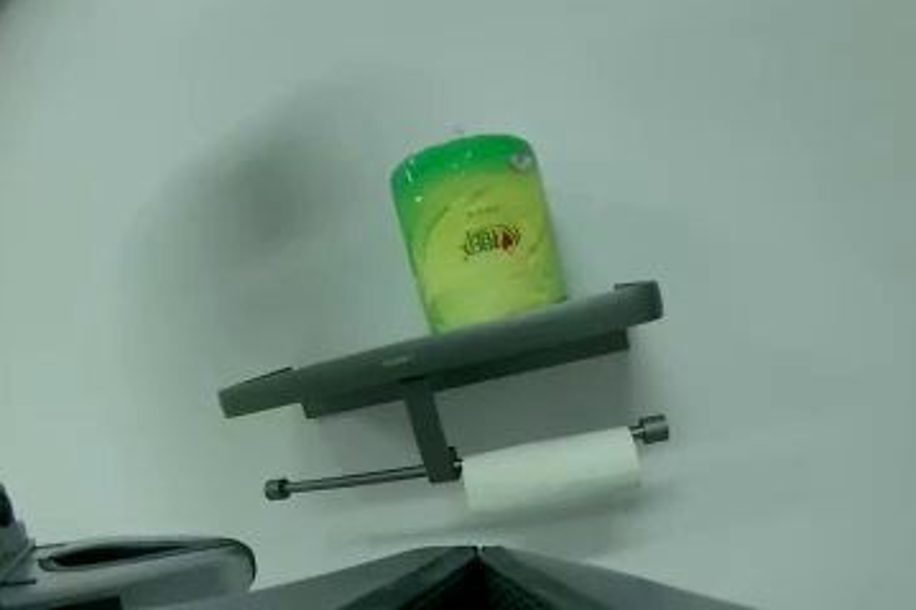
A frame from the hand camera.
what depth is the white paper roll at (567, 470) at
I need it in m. 0.216
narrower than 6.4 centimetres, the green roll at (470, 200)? No.
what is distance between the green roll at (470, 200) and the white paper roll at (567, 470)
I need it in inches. 6.3
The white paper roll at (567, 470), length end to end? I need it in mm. 104
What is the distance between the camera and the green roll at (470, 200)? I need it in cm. 19.6
